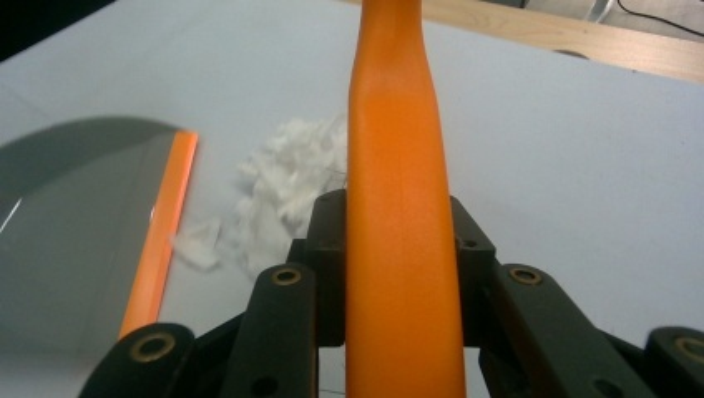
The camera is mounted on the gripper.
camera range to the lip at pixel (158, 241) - 243 mm
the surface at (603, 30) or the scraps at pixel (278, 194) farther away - the surface at (603, 30)
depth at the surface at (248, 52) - 377 mm
